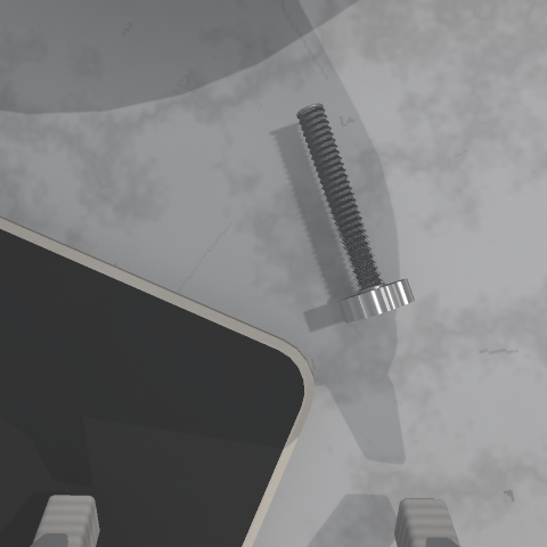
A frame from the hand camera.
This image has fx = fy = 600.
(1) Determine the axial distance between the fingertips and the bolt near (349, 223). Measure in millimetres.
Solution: 31 mm
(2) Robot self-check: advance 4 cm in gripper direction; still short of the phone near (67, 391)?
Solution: nope
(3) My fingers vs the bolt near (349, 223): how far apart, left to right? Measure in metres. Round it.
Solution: right 0.02 m
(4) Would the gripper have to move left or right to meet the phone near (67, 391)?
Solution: left
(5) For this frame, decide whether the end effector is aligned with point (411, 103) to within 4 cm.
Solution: nope
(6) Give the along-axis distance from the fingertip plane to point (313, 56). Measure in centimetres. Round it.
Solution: 6 cm
